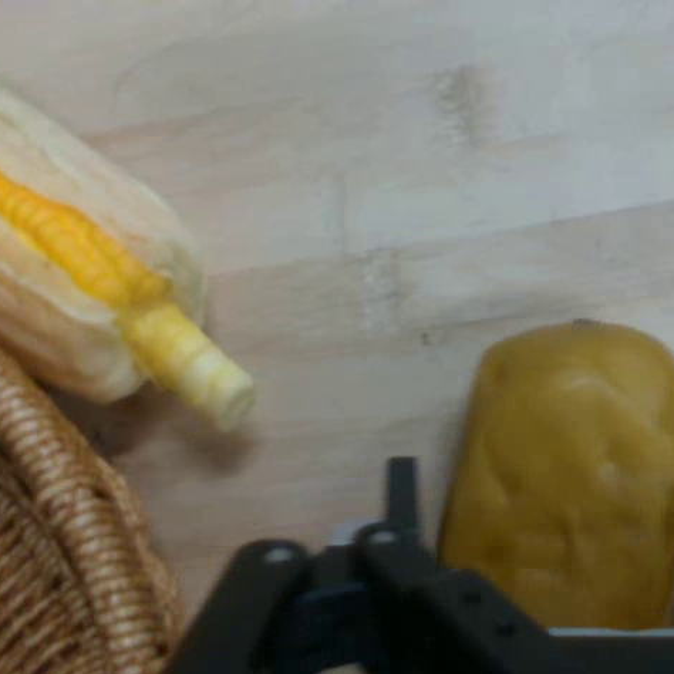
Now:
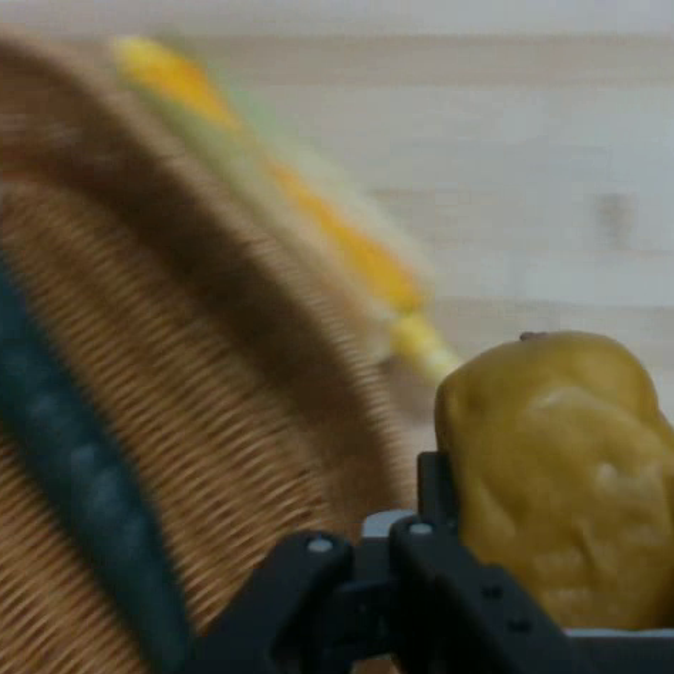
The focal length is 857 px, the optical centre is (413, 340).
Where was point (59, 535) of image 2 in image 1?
out of view
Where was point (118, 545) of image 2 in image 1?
out of view
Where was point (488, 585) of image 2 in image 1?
on the gripper
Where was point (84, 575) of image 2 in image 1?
out of view
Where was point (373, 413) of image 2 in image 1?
[57, 491]
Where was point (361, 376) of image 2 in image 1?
[28, 431]
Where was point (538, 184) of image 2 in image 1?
[342, 74]
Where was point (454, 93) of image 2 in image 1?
out of view
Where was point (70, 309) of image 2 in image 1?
out of view
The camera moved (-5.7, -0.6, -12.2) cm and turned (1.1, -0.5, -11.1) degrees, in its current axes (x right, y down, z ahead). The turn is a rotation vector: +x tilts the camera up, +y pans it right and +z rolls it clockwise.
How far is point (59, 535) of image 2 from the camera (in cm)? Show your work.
In image 1: out of view, so can't triangulate
Depth by eye ≈ 34.9 cm
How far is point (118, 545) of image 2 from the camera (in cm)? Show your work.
In image 1: out of view, so can't triangulate
Depth by eye ≈ 33.9 cm
